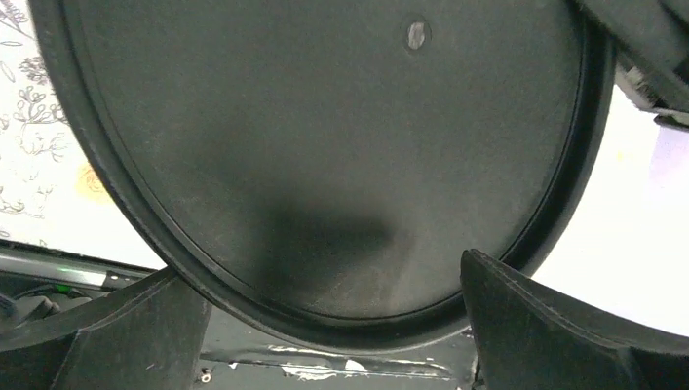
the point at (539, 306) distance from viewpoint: 9.3 centimeters
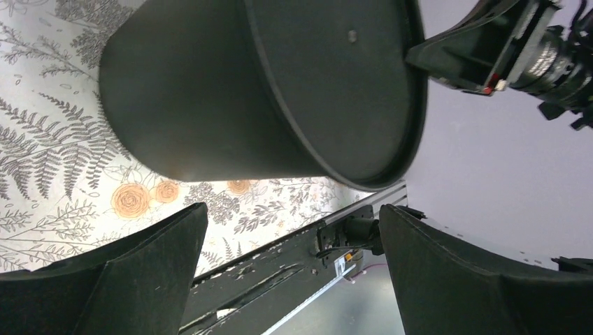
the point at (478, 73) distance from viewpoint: 29.0 centimeters
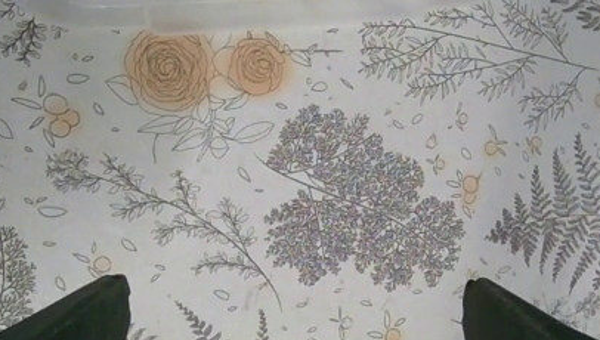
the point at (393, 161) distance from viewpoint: 33.7 centimeters
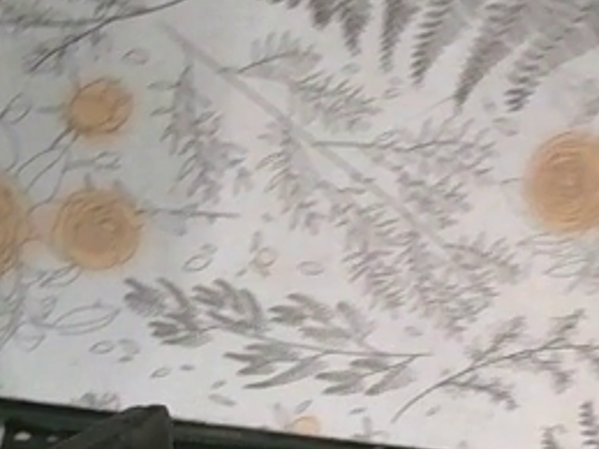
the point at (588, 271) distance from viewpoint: 38.5 centimeters
